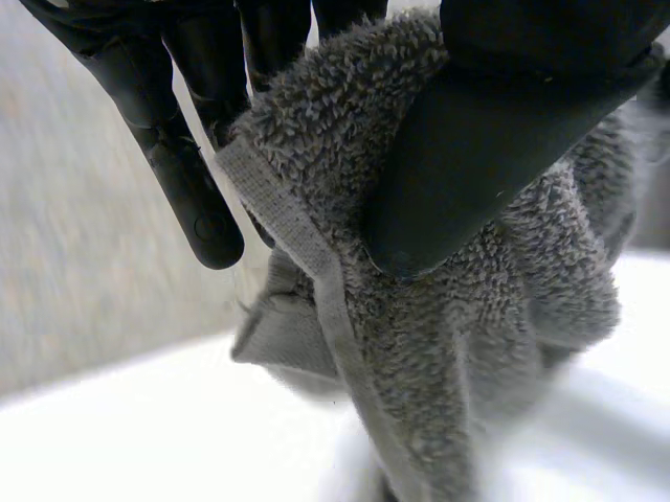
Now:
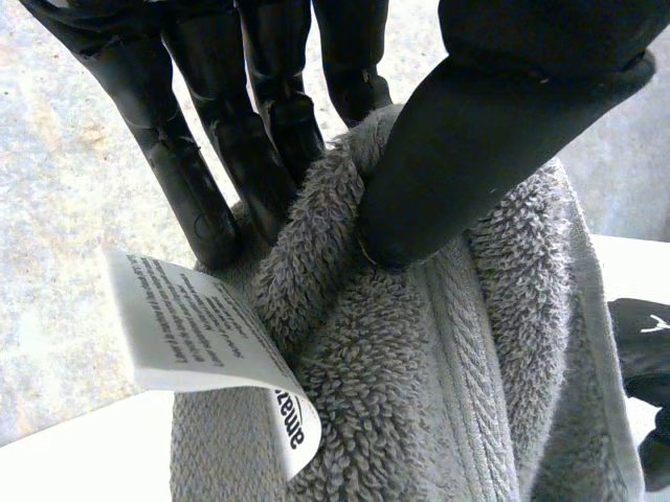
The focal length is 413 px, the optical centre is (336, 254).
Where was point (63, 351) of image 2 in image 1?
out of view
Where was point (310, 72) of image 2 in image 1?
hidden
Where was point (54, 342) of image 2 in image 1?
out of view
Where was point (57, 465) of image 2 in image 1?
out of view
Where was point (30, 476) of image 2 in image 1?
out of view
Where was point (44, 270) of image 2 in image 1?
out of view
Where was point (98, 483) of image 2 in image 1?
out of view
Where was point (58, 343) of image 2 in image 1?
out of view
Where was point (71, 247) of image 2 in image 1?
out of view
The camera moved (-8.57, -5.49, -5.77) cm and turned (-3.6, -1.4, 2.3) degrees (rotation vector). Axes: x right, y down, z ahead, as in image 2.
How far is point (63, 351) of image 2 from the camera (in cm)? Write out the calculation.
Same point in image 1: out of view, so can't triangulate
Depth by eye ≈ 62.9 cm
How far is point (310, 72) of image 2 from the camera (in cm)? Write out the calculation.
Same point in image 1: hidden, so can't triangulate
Depth by eye ≈ 70.9 cm
